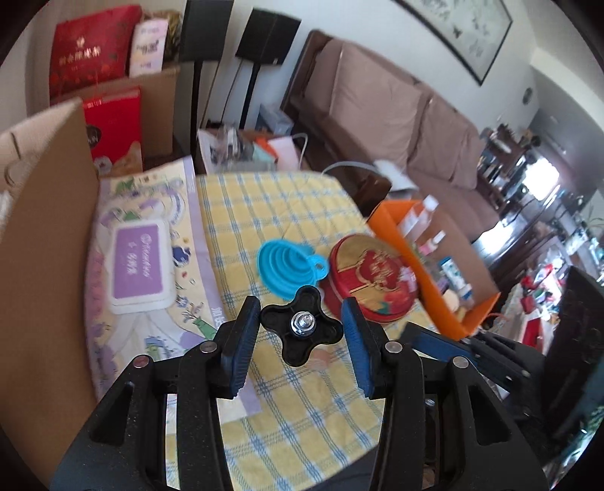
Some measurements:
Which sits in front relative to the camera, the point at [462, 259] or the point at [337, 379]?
The point at [337, 379].
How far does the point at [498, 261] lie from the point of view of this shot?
1962 millimetres.
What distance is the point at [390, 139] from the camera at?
912 millimetres.
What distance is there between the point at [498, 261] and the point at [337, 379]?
2867 millimetres.
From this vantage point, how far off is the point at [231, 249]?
257 millimetres.
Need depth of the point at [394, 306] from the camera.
218 millimetres.
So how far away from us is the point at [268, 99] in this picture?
919 millimetres.
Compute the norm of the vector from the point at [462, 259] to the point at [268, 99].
995 millimetres.
